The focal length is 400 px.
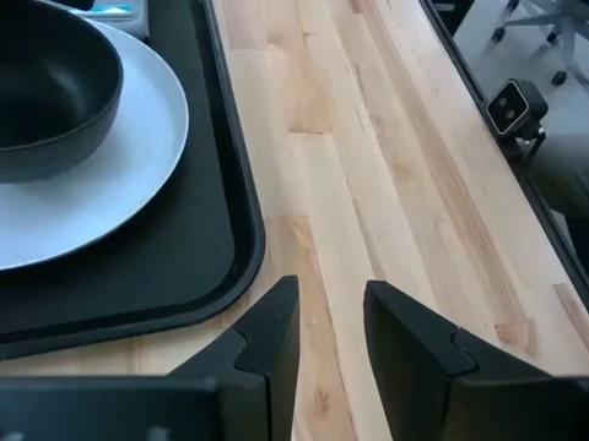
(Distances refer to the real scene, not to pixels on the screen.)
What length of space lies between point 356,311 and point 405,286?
0.049 metres

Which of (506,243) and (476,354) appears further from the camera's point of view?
(506,243)

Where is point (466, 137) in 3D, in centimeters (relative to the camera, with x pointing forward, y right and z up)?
(42.0, 18.3, 8.8)

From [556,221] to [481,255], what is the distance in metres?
0.105

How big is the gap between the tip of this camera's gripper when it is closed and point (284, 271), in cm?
19.9

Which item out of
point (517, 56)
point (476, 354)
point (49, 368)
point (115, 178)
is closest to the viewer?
point (476, 354)

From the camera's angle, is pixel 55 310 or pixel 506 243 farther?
pixel 506 243

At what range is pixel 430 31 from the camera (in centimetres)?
51.0

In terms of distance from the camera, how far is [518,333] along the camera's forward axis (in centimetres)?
31.9

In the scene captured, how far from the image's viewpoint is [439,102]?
1.446 ft

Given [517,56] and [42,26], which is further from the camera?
[517,56]

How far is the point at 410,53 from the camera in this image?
1.565 feet

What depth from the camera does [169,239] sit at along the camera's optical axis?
0.301 meters

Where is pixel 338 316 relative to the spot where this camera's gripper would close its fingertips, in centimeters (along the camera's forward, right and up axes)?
(18.8, 2.2, -5.2)

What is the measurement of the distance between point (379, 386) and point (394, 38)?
1.587 feet

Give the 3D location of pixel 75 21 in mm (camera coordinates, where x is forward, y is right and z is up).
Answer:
(315, -174, 158)

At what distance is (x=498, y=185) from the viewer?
0.395 meters

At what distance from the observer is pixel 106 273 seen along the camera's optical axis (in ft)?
0.917

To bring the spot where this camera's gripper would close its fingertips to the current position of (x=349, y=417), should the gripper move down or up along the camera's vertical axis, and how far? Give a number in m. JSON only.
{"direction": "down", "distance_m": 0.113}

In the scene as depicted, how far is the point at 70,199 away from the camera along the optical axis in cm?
29.8

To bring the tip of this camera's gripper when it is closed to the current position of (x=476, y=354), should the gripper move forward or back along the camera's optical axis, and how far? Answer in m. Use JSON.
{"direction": "back", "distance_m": 0.045}

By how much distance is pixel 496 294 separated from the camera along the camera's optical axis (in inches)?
13.11

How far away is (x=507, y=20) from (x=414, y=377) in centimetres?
256.7

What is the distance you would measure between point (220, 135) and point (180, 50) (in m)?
0.118

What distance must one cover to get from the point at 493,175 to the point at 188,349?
332 mm

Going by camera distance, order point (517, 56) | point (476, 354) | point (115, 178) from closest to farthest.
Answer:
1. point (476, 354)
2. point (115, 178)
3. point (517, 56)

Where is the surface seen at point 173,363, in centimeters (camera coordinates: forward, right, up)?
(25.9, -7.9, -9.4)
